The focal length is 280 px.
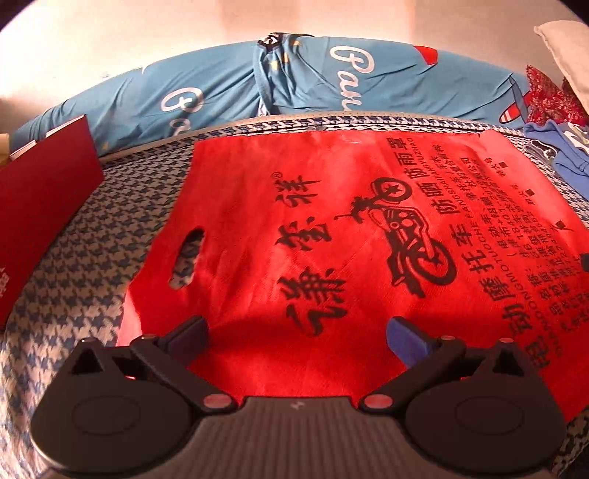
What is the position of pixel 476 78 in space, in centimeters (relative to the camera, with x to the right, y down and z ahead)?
(40.6, -40.0, 42.3)

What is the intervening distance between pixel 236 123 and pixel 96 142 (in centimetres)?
30.0

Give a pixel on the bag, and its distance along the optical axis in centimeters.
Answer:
(331, 239), 20.1 centimeters

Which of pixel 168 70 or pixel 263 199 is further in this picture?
pixel 168 70

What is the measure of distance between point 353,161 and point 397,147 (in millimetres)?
74

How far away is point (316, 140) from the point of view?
0.318 m

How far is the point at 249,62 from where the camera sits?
395 mm

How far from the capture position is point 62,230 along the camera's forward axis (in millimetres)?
268

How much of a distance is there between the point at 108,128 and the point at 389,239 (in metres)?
0.542

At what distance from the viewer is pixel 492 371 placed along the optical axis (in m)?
0.065

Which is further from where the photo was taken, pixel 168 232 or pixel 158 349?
pixel 168 232

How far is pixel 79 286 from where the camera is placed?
19.6 cm

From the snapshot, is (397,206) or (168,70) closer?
(397,206)

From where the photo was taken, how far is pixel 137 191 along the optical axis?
0.314 m

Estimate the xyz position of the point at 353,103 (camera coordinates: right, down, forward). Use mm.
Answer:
(105, -280, 444)

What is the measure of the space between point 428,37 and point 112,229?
0.729 metres

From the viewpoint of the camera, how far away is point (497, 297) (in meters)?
0.148

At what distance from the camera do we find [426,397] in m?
0.058
